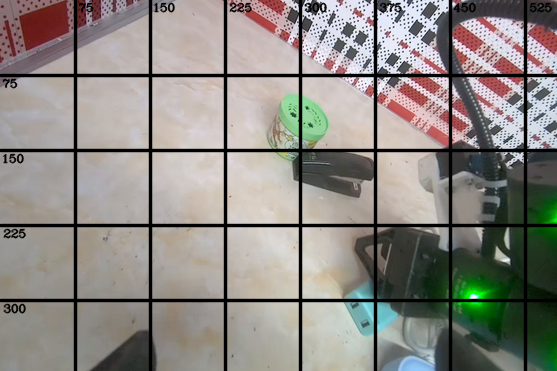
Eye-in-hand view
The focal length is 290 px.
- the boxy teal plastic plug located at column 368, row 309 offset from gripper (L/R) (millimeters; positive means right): 74
